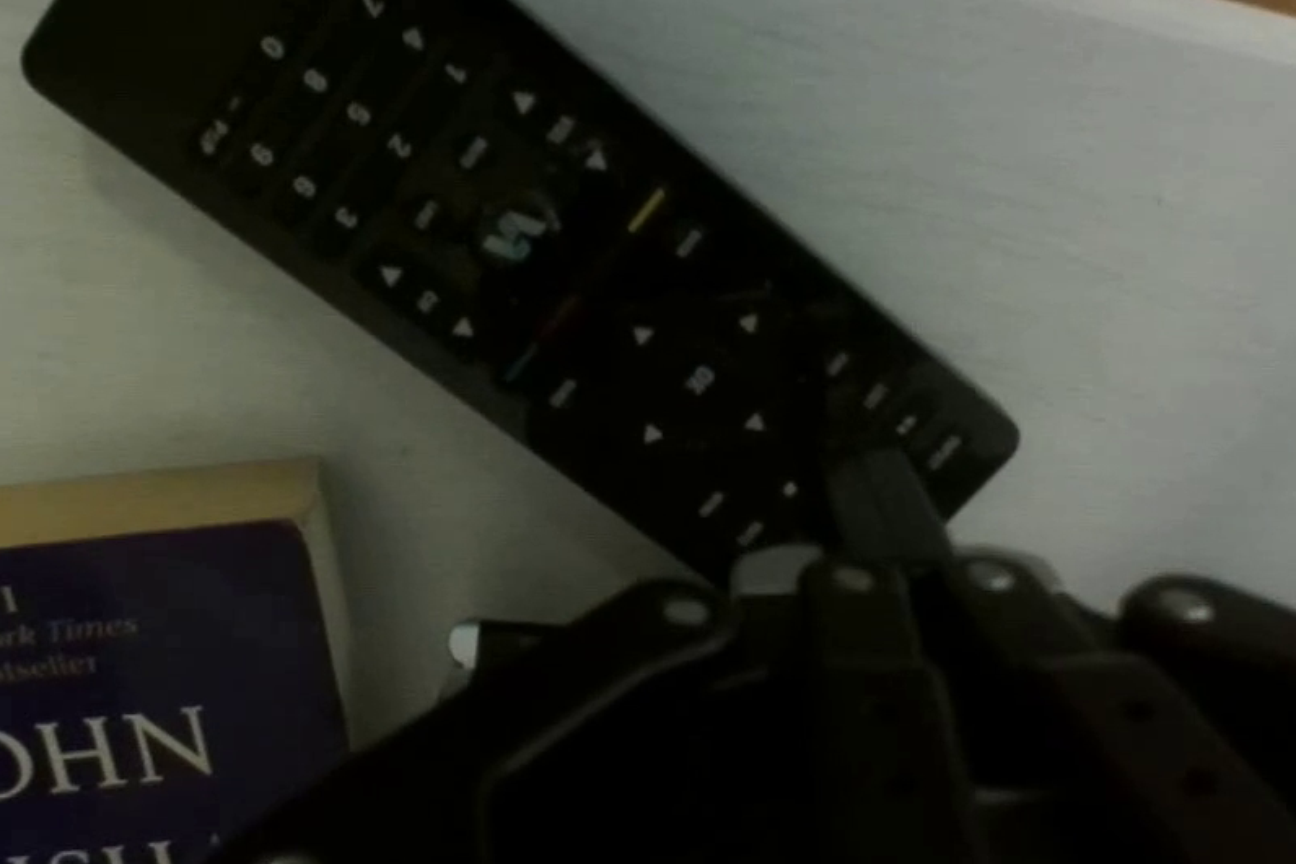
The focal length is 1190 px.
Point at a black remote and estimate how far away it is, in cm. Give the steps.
Location: (279, 43)
Endpoints: (405, 355), (622, 98)
Size in the image = √((622 − 405)² + (355 − 98)²) = 336 px
True size ≈ 5.3 cm
Distance from the camera = focal length × true size / size in the image = 1190 × 5.3 / 336 = 18.8 cm
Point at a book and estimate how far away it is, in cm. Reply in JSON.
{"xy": [31, 664], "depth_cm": 20.2}
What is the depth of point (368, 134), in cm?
17.8
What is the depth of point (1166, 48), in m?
0.21
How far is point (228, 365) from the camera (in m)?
0.22
